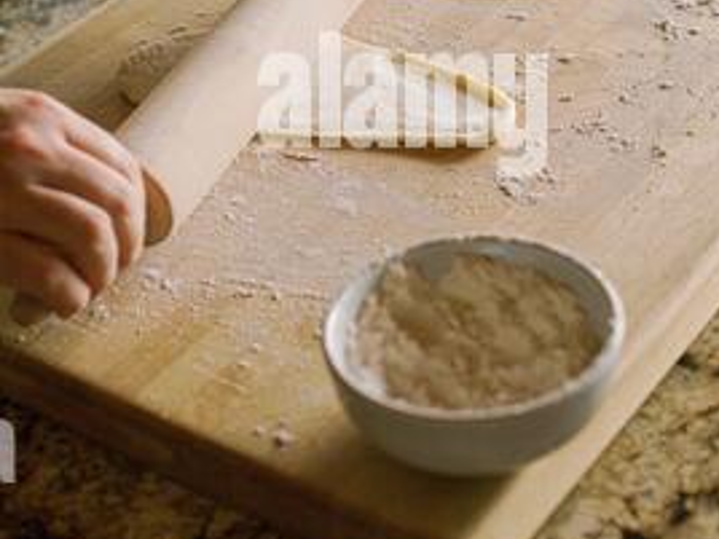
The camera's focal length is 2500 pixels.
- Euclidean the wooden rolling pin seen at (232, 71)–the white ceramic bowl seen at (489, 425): 35 cm
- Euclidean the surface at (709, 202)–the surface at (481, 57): 22 cm
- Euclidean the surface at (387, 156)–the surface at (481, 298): 23 cm
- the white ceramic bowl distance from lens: 119 cm
